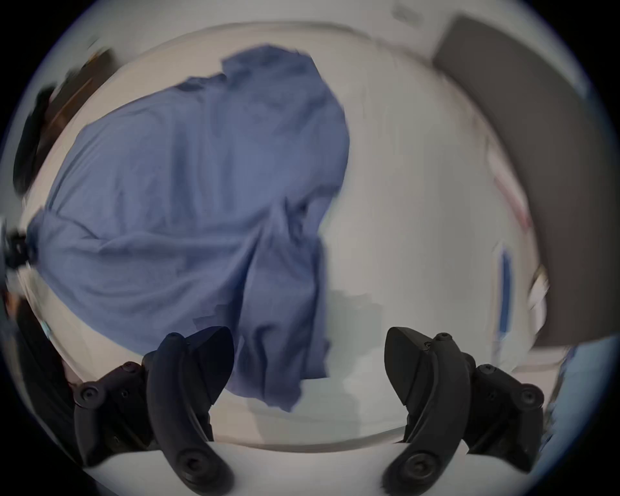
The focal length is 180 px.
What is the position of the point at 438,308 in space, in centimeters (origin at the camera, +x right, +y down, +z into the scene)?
(14.6, 6.9, 16.8)

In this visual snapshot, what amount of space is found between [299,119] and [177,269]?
0.264 meters

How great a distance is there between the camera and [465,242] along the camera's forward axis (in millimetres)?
200

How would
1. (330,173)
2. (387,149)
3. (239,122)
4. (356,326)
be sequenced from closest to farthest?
(356,326), (330,173), (387,149), (239,122)

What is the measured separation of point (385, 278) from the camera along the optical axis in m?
0.165

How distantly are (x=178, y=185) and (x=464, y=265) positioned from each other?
41.8 cm

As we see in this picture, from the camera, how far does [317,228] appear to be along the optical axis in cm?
16.3

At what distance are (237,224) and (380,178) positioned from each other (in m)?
0.173

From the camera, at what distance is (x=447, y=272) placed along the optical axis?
18.2 centimetres

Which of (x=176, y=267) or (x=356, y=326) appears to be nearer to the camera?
(x=356, y=326)

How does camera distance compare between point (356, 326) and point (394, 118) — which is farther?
point (394, 118)

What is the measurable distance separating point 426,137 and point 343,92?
161 mm

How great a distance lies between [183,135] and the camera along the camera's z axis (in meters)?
0.218

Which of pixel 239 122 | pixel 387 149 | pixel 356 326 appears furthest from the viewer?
pixel 239 122

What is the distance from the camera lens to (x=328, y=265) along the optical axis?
158 mm

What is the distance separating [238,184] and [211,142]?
0.319ft

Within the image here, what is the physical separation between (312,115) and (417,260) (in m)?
0.222

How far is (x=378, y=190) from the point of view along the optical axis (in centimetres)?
18.5

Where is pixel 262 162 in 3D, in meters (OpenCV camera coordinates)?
(-0.063, -0.113, 0.220)

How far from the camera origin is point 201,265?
0.643 ft

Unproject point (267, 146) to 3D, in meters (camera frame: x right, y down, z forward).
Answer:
(-0.059, -0.141, 0.224)

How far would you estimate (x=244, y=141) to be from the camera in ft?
0.737

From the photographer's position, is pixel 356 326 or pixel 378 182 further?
pixel 378 182
